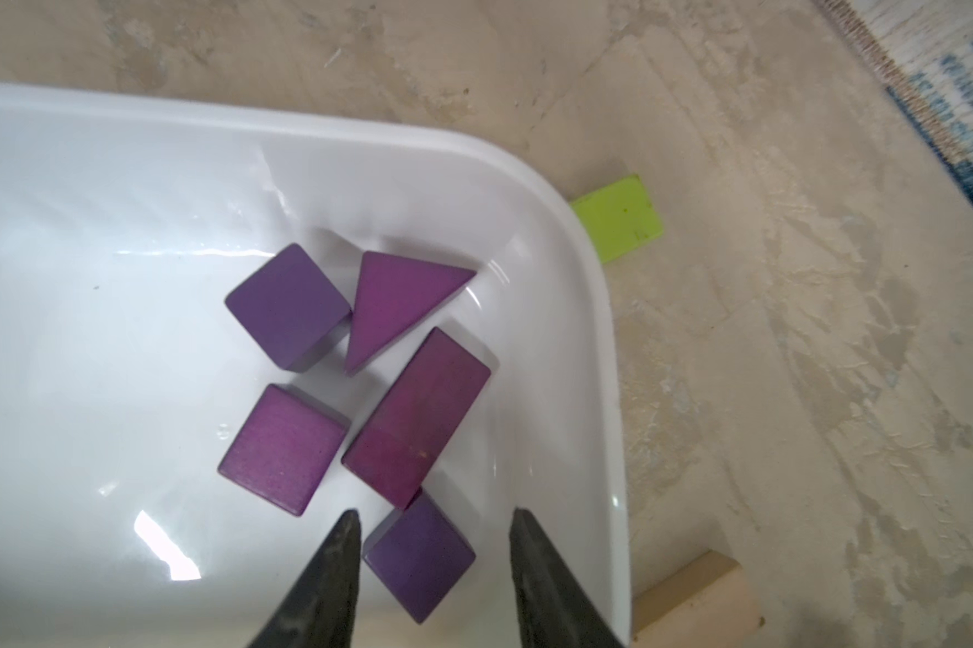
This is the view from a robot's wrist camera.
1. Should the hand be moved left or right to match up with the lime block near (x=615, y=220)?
Right
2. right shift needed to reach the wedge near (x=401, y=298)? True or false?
False
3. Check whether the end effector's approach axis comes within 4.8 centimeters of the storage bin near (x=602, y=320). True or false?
False
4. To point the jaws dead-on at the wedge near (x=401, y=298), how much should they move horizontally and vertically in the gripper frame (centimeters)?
Left by 1.4 centimeters; up by 3.8 centimeters
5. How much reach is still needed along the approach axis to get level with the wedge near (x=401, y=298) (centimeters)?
6.0 centimeters
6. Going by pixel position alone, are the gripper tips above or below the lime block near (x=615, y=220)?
Below
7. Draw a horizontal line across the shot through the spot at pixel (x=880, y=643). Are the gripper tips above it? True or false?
True
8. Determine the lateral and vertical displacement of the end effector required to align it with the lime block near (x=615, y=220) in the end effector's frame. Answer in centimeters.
Right by 8.0 centimeters; up by 5.3 centimeters
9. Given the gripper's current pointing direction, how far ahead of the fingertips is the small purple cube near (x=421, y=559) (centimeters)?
2.3 centimeters
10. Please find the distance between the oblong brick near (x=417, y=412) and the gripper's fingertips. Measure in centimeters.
5.2 centimeters
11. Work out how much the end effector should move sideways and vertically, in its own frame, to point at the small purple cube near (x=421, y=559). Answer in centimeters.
Left by 0.7 centimeters; down by 4.1 centimeters
